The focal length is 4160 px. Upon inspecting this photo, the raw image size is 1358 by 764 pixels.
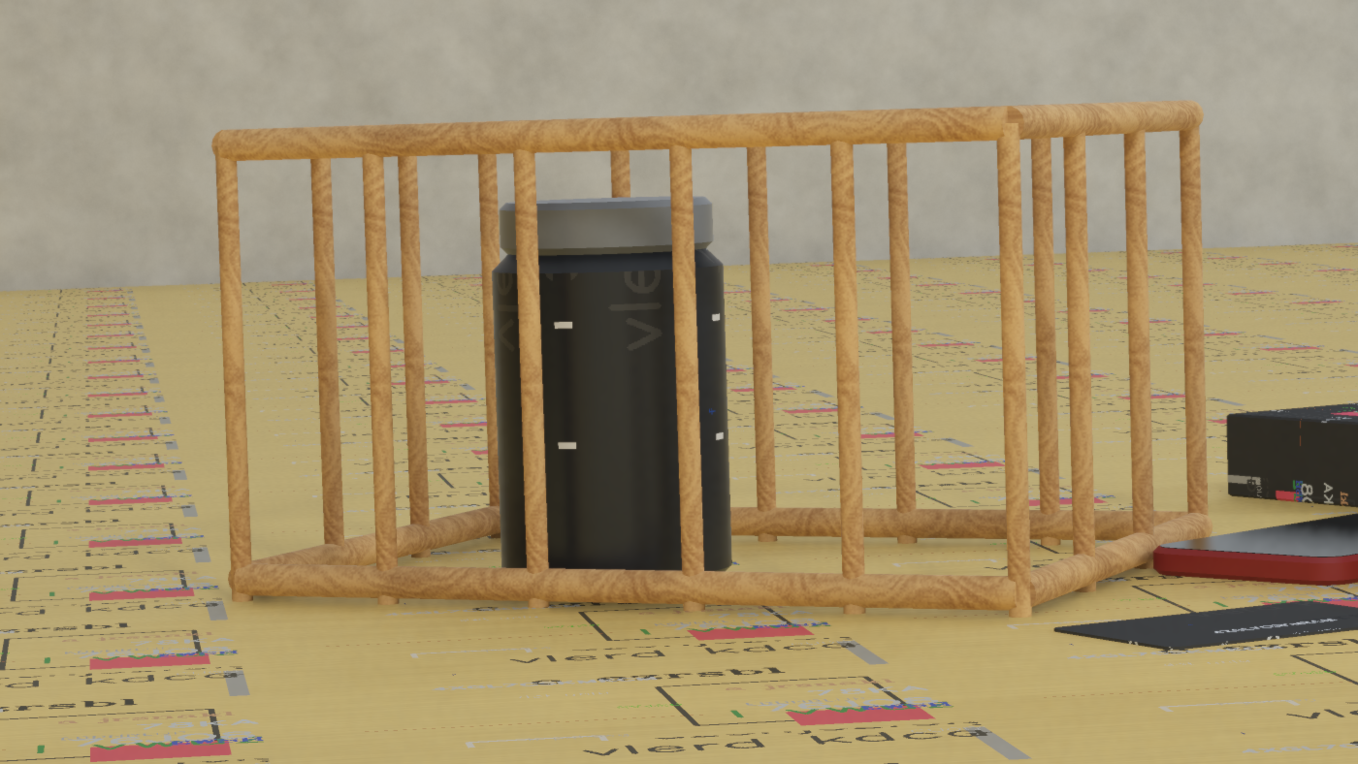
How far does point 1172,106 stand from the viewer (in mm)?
1257

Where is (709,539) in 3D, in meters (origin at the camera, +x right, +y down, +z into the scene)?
(0.009, 0.046, 1.210)

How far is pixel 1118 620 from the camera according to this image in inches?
43.67

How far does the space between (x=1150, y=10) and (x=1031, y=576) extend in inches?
107.74

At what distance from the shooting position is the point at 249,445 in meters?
1.821

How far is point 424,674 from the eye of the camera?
1.051 metres

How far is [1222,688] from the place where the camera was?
98.2cm

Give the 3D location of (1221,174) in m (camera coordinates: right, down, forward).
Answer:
(0.501, -0.192, 3.841)

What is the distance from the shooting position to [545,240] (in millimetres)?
1199

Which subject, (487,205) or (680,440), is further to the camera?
(487,205)

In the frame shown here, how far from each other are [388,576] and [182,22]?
2550mm

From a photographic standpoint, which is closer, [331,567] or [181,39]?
[331,567]

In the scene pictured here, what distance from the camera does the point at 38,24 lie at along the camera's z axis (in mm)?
3681

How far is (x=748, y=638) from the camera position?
3.619ft

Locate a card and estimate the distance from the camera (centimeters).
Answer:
[1224,625], 109.2 centimeters

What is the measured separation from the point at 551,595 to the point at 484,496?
0.359m

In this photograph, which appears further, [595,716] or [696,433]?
[696,433]

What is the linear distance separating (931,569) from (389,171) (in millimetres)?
2514
